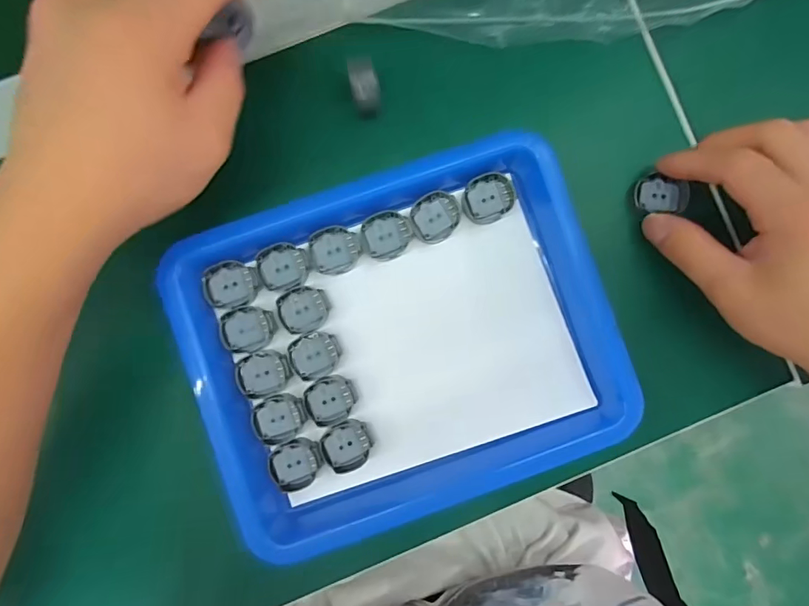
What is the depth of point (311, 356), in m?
0.249
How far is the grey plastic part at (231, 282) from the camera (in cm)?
25.1
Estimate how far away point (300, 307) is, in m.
0.249
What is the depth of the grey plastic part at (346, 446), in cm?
25.0
